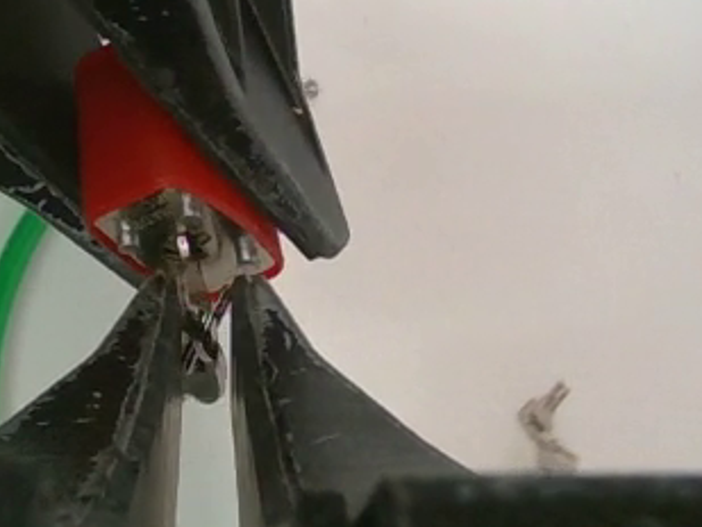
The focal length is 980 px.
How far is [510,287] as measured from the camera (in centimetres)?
54.4

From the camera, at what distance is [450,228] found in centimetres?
52.8

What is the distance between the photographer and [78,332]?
15.17 inches

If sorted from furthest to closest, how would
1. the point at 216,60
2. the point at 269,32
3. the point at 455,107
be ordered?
the point at 455,107
the point at 269,32
the point at 216,60

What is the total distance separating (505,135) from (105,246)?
1.496ft

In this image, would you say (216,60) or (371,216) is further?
(371,216)

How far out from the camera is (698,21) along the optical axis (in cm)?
72.5

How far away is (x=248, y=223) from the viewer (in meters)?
0.141

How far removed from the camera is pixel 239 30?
0.132 m

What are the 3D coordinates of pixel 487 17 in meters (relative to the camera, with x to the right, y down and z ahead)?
(0.079, -0.147, 0.588)

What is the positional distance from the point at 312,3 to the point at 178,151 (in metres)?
0.394

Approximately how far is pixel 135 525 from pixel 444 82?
49.5 centimetres

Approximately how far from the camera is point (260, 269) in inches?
5.86

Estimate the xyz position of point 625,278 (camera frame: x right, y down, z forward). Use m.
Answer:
(0.157, 0.007, 0.604)

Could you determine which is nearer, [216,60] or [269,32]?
[216,60]

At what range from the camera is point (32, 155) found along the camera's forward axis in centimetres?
13.0

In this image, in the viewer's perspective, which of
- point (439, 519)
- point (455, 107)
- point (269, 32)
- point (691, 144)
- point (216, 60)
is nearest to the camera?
point (439, 519)

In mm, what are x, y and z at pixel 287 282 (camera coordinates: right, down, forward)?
(-31, 8, 455)

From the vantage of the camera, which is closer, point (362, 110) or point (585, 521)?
point (585, 521)

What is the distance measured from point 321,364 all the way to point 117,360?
0.073 feet

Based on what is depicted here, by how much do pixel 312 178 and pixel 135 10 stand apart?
0.158 ft

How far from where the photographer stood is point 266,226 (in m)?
0.148

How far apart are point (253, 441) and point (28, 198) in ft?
0.207
